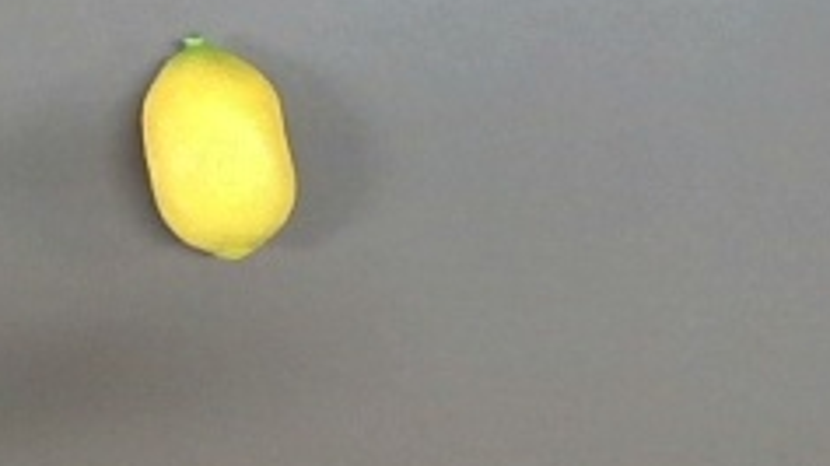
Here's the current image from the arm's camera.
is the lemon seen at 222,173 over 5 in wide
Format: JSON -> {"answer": false}
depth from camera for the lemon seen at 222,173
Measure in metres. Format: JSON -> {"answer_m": 0.544}
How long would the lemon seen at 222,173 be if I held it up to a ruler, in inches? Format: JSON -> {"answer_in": 3.7}
